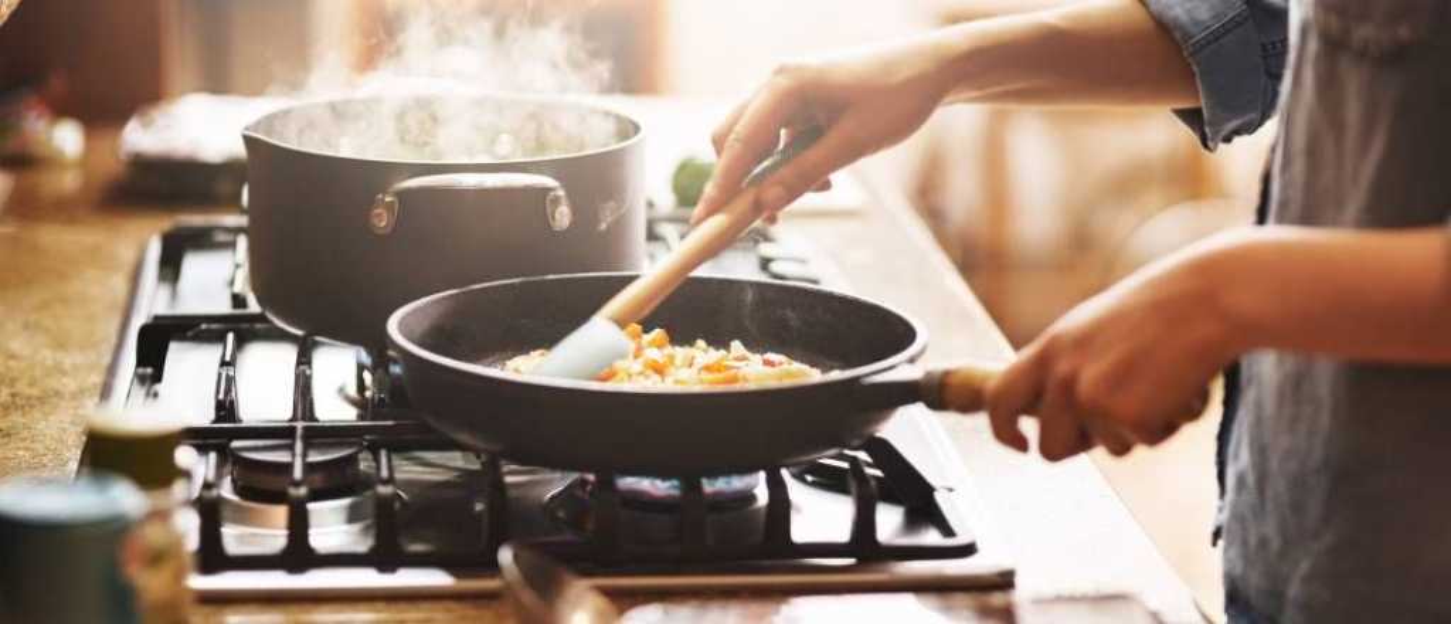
the gas stove depth value: 1.48 m
the pan rim at [628, 389] depth value: 1.36 m
the stainless steel pot depth value: 1.57 m
the sauteed food depth value: 1.54 m
the frying pan depth value: 1.36 m
the pan rim at [628, 389] estimated length: 0.28 m
